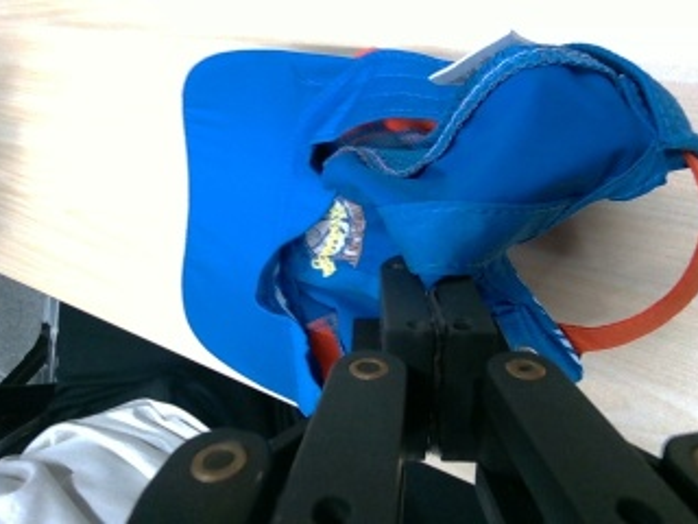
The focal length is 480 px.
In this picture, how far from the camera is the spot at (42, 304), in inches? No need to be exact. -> The camera is 41 inches from the spot at (42, 304).
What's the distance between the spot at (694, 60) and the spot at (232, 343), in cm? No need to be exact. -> They're about 23 centimetres apart.
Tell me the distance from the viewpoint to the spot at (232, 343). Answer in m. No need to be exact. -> I'd say 0.24 metres.
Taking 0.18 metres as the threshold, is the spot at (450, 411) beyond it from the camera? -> No
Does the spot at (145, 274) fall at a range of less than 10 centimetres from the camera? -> No
